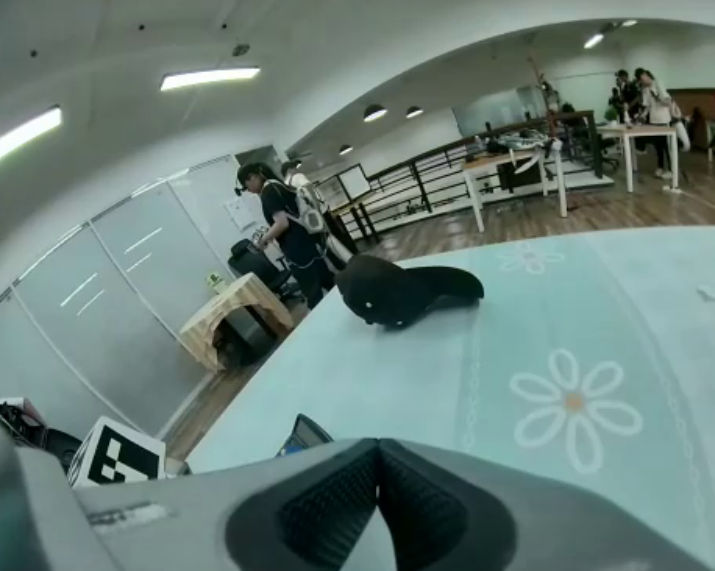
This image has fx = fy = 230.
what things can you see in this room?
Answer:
there's a cap on a table with a flowery cloth, a black and white marker, some people, other tables, a railing and ceiling lights.
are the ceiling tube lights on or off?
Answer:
the tube lights on the ceiling are on.
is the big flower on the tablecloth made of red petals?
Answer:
no, its petals are white
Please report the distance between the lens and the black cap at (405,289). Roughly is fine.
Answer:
Close to 371 mm.
